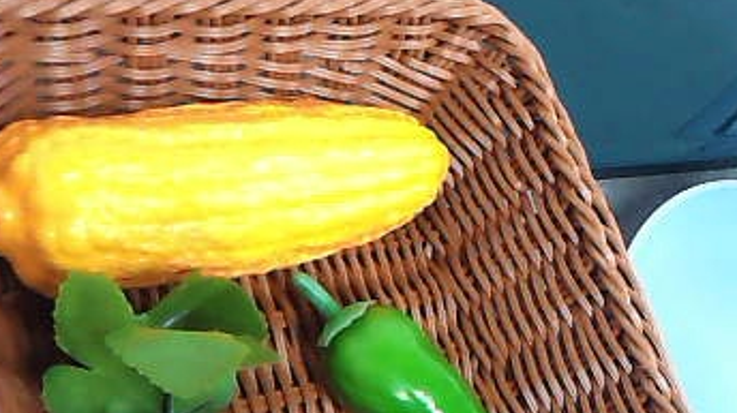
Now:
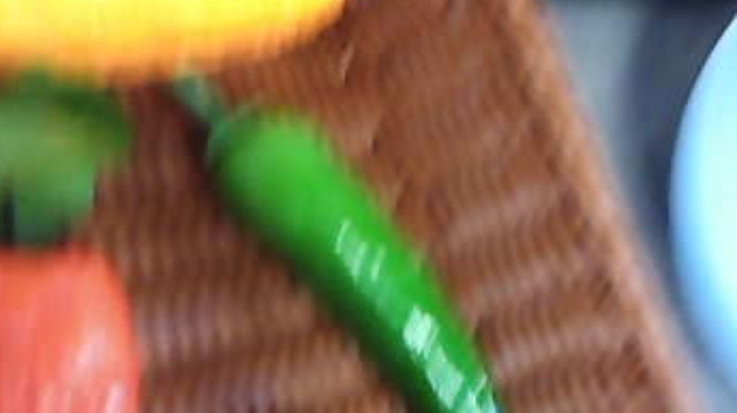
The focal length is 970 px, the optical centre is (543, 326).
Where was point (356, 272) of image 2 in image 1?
out of view
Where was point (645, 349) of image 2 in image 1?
out of view
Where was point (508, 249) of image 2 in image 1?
out of view
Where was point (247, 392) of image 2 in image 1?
out of view
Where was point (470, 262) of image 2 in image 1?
out of view
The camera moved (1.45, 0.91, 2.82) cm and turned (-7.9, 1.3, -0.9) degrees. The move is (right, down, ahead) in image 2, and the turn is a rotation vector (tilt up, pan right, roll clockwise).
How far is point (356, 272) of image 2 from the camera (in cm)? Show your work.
In image 1: out of view, so can't triangulate
Estimated depth ≈ 24.9 cm
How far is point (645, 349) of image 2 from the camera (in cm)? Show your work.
In image 1: out of view, so can't triangulate
Estimated depth ≈ 26.9 cm
